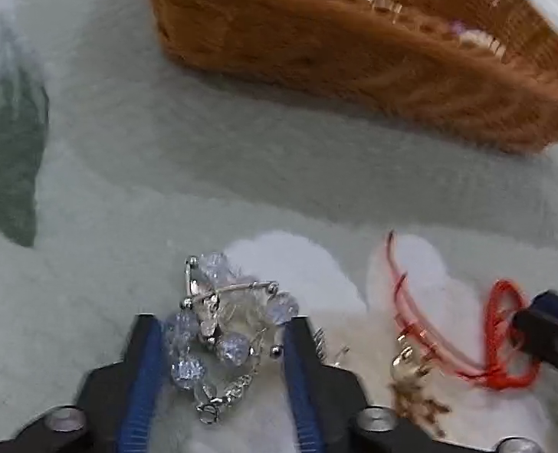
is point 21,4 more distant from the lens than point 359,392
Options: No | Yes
Yes
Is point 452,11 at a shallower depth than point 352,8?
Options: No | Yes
No
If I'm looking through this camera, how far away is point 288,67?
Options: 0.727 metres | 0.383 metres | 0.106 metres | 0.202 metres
0.202 metres
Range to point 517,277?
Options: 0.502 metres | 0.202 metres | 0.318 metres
0.202 metres
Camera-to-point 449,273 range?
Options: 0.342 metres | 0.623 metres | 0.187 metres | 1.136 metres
0.187 metres
